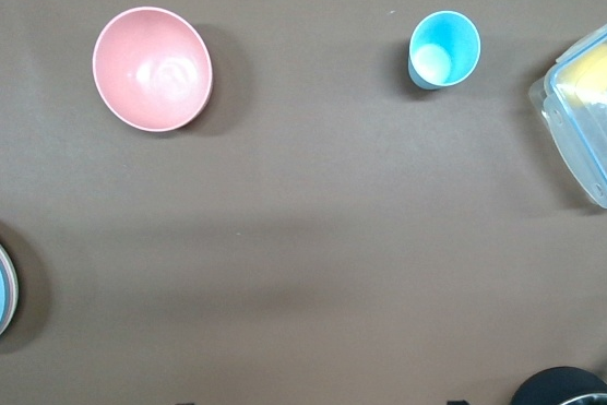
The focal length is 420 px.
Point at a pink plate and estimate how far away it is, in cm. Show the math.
Location: (151, 61)
Endpoints: (111, 110), (193, 28)
Apparent size = √((193 − 111)² + (110 − 28)²) = 116 px
Actual size ≈ 13.6 cm
Depth = focal length × actual size / apparent size = 420 × 13.6 / 116 = 49.2 cm
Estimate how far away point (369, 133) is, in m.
0.550
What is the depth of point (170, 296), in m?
0.586
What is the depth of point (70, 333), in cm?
59.3
